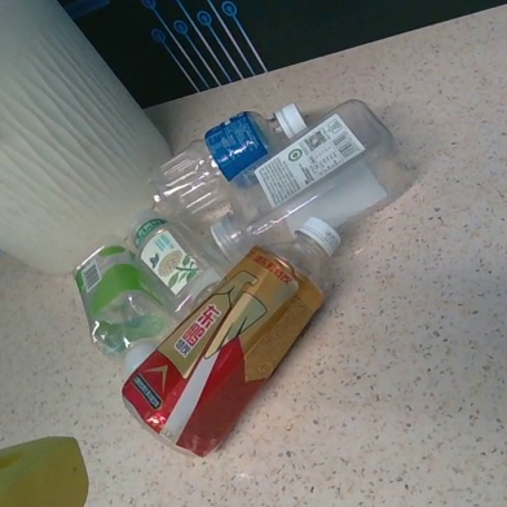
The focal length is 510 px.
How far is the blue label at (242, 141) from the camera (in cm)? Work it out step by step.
Actual size: about 5.0 cm
Edges: (214, 158), (262, 130)
Size in the image = sqrt((262 - 214)^2 + (158 - 130)^2) = 56 px
Distance = focal length * actual size / size in the image = 510 * 5.0 / 56 = 45.5 cm
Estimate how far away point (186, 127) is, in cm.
63.6
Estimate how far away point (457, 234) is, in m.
0.365
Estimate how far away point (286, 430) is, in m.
0.338
